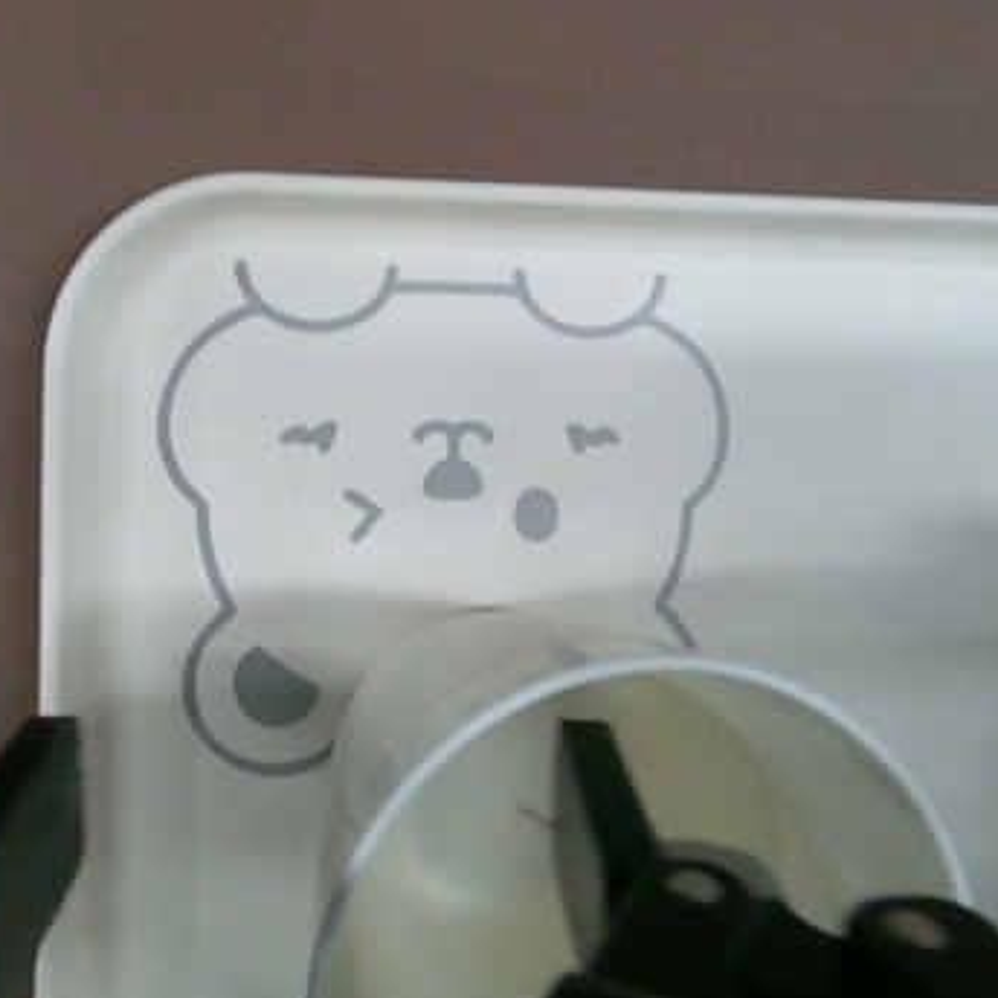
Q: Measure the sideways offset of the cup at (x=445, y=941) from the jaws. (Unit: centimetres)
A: Right by 2.1 centimetres
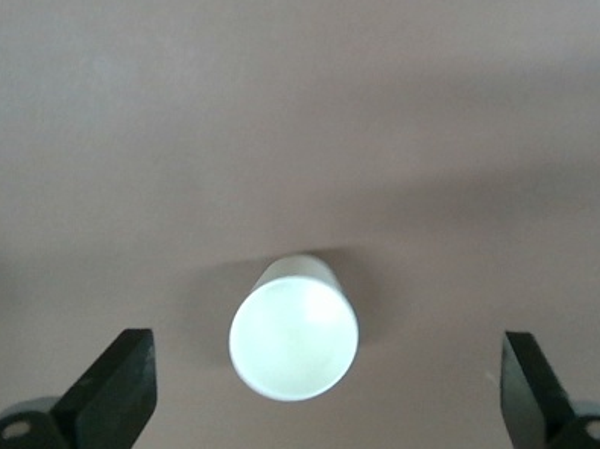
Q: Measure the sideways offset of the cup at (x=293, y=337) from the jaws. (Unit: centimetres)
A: Left by 3.2 centimetres
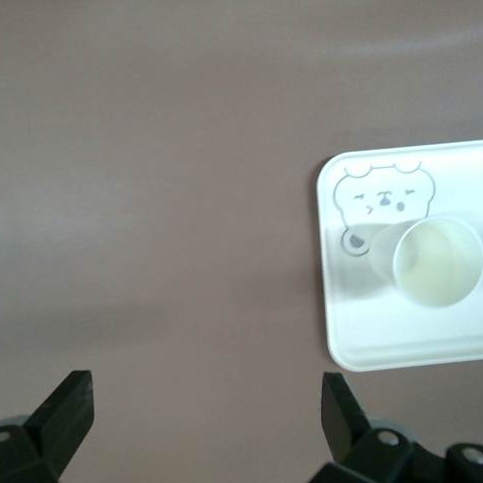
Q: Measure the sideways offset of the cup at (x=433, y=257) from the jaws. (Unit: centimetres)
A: Right by 21.3 centimetres
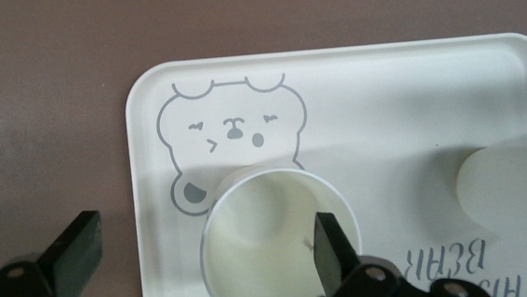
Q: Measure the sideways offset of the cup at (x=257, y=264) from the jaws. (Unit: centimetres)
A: Right by 2.8 centimetres
